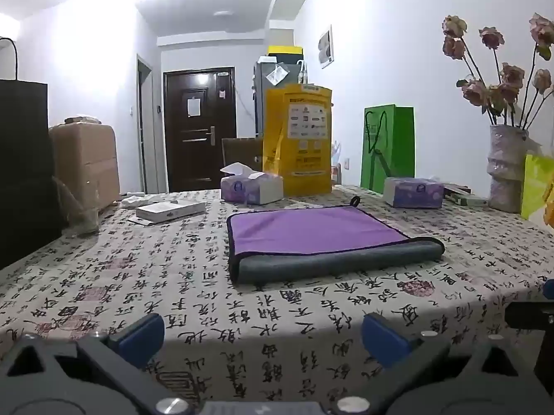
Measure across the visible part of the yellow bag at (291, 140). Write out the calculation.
Real span: about 19.2 cm
Edge pixels: (263, 140), (331, 140)
Apparent span = 331 - 263 = 68 px
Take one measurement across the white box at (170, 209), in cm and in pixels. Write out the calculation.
Real span: about 15.2 cm
Edge pixels: (138, 216), (205, 203)
Apparent span = sqrt((205 - 138)^2 + (216 - 203)^2) = 68 px
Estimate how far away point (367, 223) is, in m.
0.552
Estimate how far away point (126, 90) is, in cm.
292.7
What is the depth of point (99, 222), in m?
0.643
